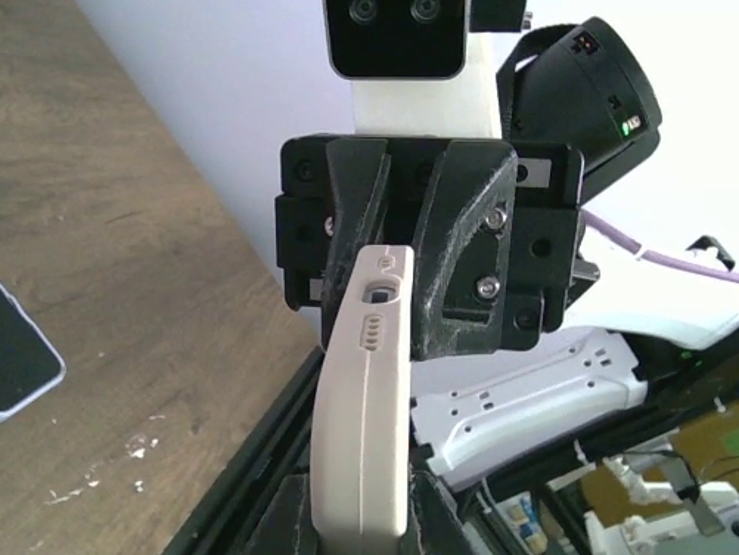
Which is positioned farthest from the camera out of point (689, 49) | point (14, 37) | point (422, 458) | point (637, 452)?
point (637, 452)

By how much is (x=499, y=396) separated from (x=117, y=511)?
1.032 feet

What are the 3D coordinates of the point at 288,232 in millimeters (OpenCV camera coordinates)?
(-29, -16, 203)

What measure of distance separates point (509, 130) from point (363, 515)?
0.670 ft

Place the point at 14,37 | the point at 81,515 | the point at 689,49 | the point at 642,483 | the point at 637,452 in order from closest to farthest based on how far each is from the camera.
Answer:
the point at 81,515
the point at 14,37
the point at 689,49
the point at 637,452
the point at 642,483

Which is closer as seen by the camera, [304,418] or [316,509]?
[316,509]

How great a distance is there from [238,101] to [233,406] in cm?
43.8

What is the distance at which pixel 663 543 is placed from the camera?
1317 mm

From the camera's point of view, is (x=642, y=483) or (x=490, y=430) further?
(x=642, y=483)

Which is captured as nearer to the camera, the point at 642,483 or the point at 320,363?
the point at 320,363

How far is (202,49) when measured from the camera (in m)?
0.79

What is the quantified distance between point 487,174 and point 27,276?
41.6 centimetres

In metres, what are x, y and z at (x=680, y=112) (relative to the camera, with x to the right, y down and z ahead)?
(0.373, -0.197, 0.705)

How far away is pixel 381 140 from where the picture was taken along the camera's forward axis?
6.88 inches

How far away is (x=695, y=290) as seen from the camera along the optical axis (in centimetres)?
39.5

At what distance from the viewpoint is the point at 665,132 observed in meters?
0.71

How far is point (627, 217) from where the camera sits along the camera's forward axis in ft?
2.44

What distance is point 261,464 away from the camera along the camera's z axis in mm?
554

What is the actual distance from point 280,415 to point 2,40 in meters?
0.48

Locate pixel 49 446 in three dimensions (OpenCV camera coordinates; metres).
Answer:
(-0.216, 0.114, 0.377)

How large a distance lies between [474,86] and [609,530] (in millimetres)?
1457

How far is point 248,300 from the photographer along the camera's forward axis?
27.62 inches

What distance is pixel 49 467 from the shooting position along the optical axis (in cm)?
36.9
